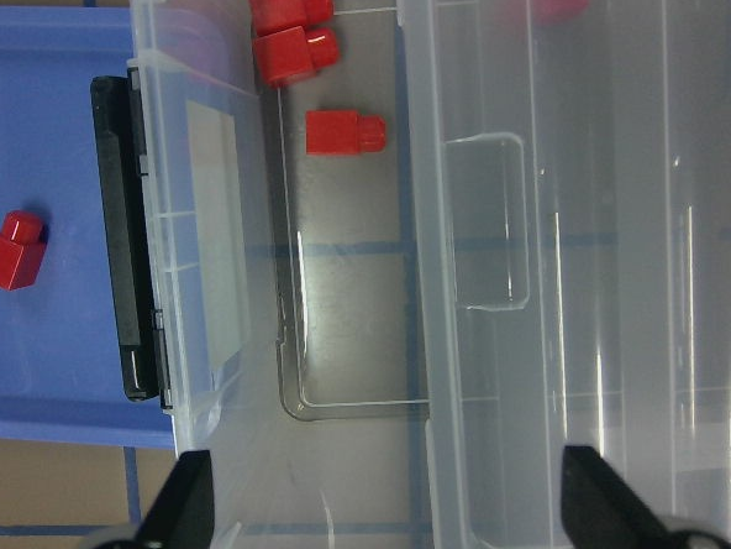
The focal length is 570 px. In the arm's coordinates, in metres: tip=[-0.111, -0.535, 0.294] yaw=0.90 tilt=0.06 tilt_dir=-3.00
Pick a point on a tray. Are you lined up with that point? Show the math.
Tray: pixel (15, 364)
Spot straight below the gripper: (373, 299)
Gap right in the picture ≈ -0.301 m
Gap up in the picture ≈ -0.052 m
Picture right, in the arm's axes = (cos(yaw), sin(yaw)) = (cos(0.90), sin(0.90)) = (0.622, 0.783)
Picture up, in the arm's axes = (-sin(yaw), cos(yaw)) = (-0.783, 0.622)
Move = gap right × picture right + gap up × picture up = -0.301 × (0.622, 0.783) + (-0.052) × (-0.783, 0.622) = (-0.147, -0.268) m
Goal = tip + move = (-0.111, -0.535) + (-0.147, -0.268) = (-0.258, -0.803) m
Distance to move = √((-0.147)² + (-0.268)²) = 0.306 m
Lined up (within 0.02 m)? 0.306 ≥ 0.02, so no
